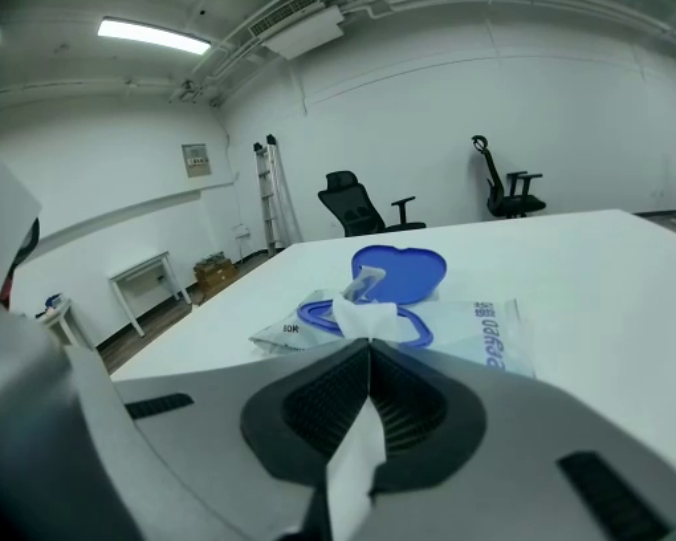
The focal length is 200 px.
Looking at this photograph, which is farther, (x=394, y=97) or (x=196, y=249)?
(x=196, y=249)

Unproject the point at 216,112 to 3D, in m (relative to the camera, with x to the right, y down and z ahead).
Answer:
(-2.343, -2.774, 2.793)

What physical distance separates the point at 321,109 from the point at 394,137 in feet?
3.650

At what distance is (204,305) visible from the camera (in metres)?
0.342

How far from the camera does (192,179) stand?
9.031 ft

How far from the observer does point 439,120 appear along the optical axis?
170.1 cm

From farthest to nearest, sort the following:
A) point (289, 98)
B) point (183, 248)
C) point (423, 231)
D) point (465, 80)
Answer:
point (183, 248) > point (289, 98) > point (465, 80) > point (423, 231)

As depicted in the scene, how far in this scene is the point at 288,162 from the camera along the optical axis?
2816mm

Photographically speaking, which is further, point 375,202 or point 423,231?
point 375,202

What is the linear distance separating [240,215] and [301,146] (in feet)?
5.947

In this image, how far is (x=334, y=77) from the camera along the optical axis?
1.946 metres

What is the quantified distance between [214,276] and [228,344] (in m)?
3.275

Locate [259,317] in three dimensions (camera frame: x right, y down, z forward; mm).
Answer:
(-105, 63, 265)

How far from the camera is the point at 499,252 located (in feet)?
0.791

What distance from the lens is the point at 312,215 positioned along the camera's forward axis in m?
3.046

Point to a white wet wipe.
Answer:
[365, 322]

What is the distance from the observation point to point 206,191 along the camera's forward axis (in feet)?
9.853

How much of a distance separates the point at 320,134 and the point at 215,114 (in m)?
2.249
